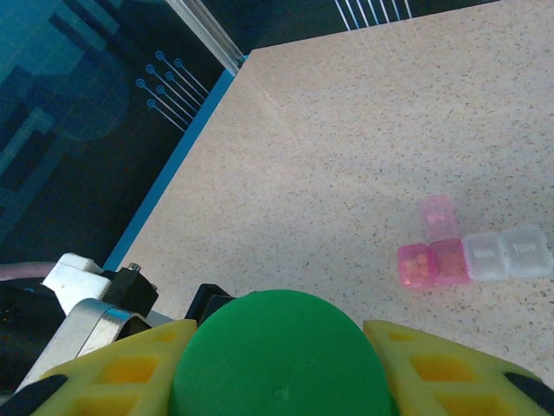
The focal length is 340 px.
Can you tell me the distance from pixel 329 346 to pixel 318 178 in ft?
1.317

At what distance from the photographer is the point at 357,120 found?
47.1 cm

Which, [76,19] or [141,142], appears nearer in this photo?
[76,19]

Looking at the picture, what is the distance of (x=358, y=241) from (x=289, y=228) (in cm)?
10.1

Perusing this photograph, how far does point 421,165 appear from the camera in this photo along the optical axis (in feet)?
1.248

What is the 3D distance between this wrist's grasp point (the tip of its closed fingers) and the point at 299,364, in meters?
0.029

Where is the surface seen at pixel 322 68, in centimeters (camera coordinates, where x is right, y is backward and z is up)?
(7.5, -57.4, 24.2)

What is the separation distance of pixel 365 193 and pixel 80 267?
0.326 meters

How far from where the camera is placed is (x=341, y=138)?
0.471 metres

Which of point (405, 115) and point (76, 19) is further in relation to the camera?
point (76, 19)

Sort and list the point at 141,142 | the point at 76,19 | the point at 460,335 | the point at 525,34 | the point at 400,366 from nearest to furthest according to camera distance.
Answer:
the point at 400,366, the point at 460,335, the point at 525,34, the point at 76,19, the point at 141,142

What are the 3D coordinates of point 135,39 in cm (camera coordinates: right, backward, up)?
(-28.0, -65.8, 33.7)

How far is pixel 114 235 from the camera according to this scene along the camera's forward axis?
2.304 ft

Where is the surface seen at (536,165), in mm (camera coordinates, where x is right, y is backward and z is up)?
(240, -312, 43)

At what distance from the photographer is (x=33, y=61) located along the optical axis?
1.811ft

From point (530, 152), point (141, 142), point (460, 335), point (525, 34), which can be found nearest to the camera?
point (460, 335)

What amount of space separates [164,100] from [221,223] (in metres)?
0.357

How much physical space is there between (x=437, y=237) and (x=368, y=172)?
127 mm

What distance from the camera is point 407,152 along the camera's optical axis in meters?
0.400

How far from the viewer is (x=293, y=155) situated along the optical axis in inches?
20.12

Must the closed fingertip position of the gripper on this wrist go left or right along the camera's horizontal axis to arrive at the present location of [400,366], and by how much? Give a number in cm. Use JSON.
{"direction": "right", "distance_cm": 2.3}

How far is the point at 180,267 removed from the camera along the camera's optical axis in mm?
535

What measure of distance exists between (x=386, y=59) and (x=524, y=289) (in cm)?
36.6

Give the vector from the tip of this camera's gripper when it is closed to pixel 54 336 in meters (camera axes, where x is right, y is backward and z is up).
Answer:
(-0.078, -0.022, -0.008)

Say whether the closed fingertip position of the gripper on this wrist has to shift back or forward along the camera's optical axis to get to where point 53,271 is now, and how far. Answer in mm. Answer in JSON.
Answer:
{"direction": "forward", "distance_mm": 48}

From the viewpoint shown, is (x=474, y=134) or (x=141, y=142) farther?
(x=141, y=142)

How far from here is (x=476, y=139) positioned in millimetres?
357
